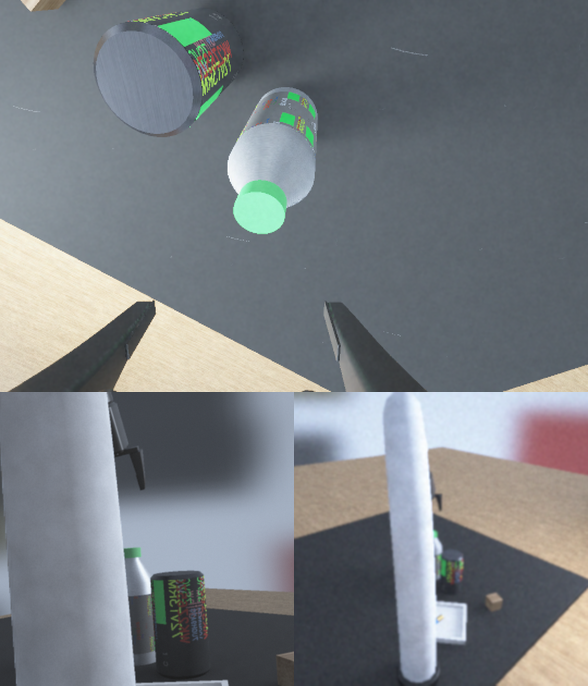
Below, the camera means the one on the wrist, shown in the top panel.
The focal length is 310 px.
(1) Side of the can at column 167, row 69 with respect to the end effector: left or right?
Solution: left
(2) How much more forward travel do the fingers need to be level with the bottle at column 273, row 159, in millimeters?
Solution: 93 millimetres
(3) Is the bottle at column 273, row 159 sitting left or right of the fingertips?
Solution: right
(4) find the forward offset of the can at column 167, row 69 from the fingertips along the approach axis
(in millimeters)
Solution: 87 millimetres
